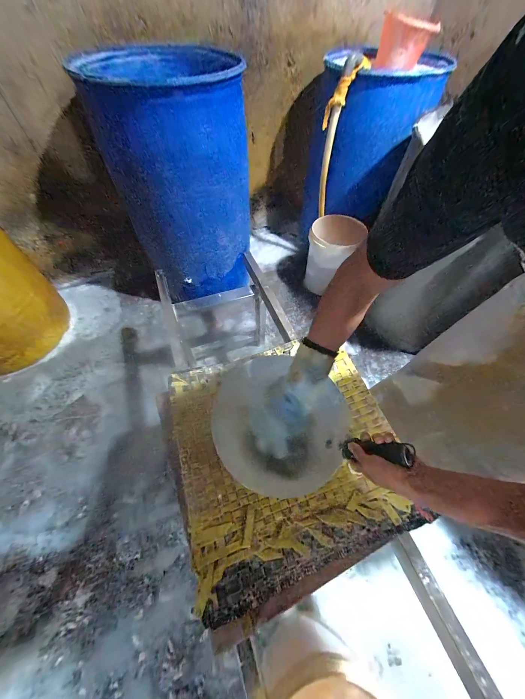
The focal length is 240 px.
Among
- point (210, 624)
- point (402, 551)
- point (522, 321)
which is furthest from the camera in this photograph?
point (402, 551)

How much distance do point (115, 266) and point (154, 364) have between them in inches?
30.00

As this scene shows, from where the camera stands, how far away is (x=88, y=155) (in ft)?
3.48

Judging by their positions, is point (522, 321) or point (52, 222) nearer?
point (522, 321)

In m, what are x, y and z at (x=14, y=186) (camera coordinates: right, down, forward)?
(-1.077, -0.709, 1.030)

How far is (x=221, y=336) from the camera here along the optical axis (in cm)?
137.9

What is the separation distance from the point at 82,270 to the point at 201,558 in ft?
5.43

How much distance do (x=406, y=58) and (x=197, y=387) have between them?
1.64 metres

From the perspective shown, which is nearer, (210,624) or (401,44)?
(210,624)

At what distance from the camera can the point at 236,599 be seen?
41.2 centimetres

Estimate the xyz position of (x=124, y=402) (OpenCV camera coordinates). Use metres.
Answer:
(-0.653, 0.251, 1.122)

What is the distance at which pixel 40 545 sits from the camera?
811 mm

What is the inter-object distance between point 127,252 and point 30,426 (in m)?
1.06

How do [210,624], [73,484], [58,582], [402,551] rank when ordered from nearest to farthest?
1. [210,624]
2. [402,551]
3. [58,582]
4. [73,484]

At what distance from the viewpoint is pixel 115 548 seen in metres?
0.82

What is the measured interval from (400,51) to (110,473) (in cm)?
213.4

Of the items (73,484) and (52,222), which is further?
(52,222)

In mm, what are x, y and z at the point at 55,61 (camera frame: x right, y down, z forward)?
(-588, -819, 675)

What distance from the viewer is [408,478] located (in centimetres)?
36.6

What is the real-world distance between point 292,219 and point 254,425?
172.5 centimetres

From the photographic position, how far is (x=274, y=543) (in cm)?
47.1

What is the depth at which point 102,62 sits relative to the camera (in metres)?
0.78

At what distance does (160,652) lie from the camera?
2.310ft
